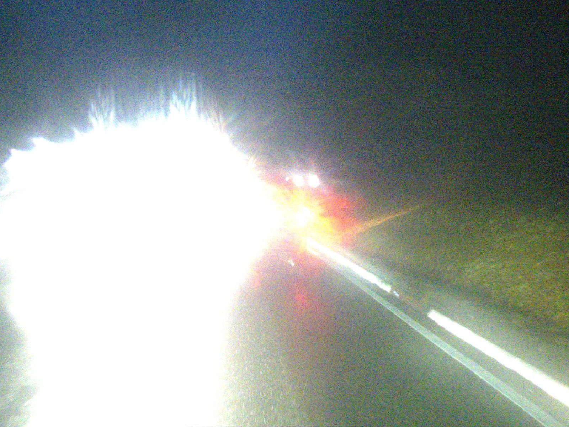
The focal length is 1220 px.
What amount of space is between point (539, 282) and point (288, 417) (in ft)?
28.6

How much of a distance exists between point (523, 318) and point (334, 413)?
5025mm

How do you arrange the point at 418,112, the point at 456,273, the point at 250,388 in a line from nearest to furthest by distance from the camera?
1. the point at 250,388
2. the point at 456,273
3. the point at 418,112

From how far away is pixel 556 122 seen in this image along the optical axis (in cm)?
2681

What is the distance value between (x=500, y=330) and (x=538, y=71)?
62.5 feet

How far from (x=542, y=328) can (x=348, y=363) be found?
2.91m

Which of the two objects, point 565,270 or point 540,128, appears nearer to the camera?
point 565,270

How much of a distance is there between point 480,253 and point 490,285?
124 inches

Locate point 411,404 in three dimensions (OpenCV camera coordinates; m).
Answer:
(0.92, 1.38, 8.84)

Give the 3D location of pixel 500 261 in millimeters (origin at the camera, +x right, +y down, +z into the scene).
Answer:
(3393, 748, 19140)

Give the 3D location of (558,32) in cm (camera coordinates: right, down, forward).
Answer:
(566, -372, 2515)

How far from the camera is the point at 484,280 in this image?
60.8 ft

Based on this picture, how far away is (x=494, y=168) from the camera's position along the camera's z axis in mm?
33743

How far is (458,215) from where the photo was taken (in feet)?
91.9

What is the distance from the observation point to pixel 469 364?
11068mm

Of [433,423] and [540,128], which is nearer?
[433,423]

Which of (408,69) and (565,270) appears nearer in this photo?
(565,270)

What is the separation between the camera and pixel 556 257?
56.6 ft

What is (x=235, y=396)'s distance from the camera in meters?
9.12

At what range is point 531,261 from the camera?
58.7 feet

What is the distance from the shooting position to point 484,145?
121ft

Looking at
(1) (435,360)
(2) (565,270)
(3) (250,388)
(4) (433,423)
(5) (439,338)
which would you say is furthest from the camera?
(2) (565,270)

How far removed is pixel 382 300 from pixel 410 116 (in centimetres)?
3195
